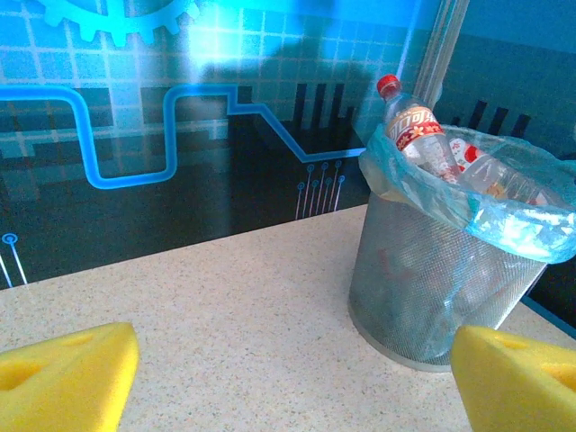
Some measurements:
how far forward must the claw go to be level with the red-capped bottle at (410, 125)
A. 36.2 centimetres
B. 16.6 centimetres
A

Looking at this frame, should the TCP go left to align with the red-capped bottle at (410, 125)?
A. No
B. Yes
A

